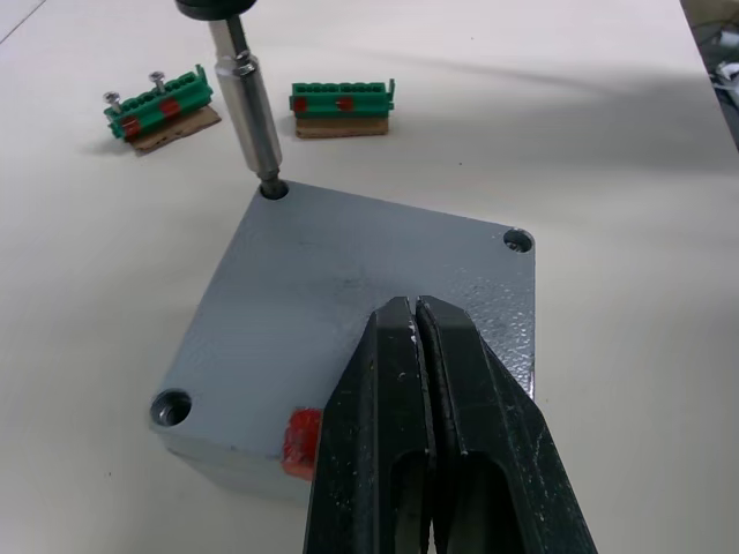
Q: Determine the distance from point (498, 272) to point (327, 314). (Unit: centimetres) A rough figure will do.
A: I'd say 4 centimetres.
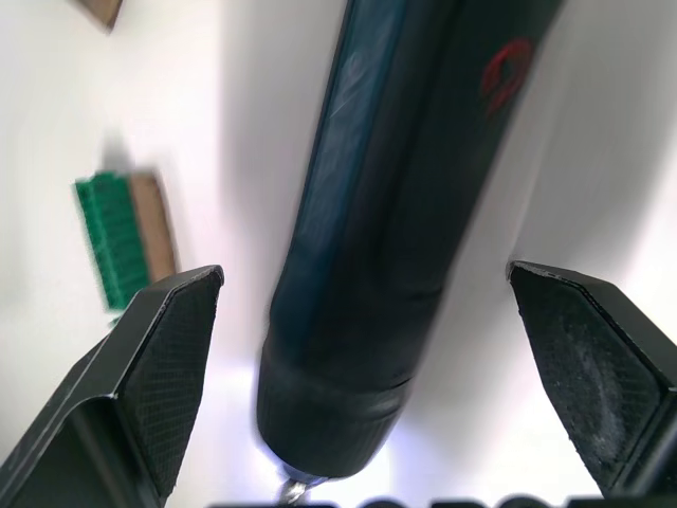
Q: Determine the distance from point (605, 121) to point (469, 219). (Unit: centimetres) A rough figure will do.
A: I'd say 4 centimetres.
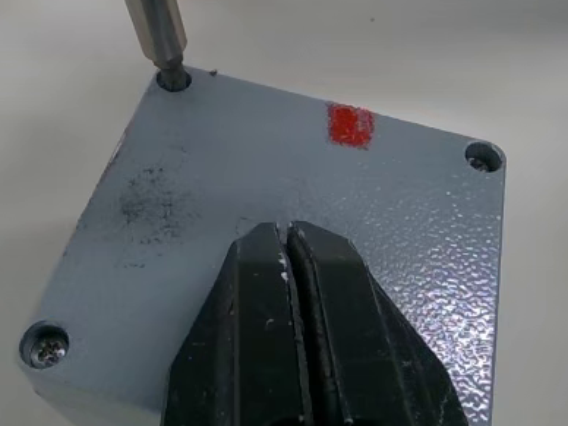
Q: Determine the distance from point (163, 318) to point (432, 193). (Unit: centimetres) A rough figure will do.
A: I'd say 6 centimetres.
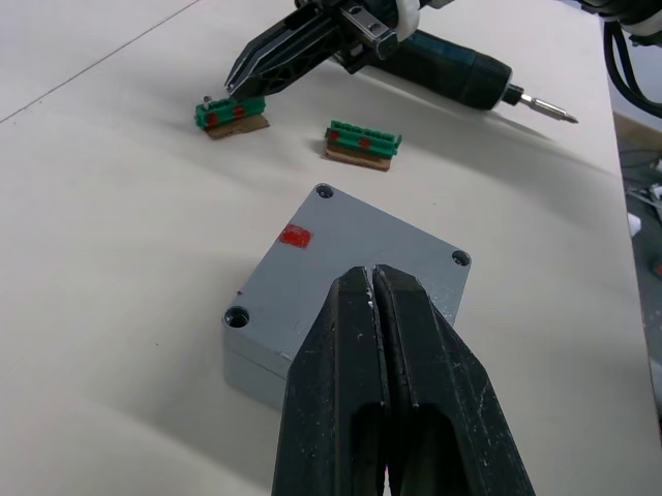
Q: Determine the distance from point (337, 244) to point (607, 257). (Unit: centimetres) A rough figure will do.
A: I'd say 22 centimetres.
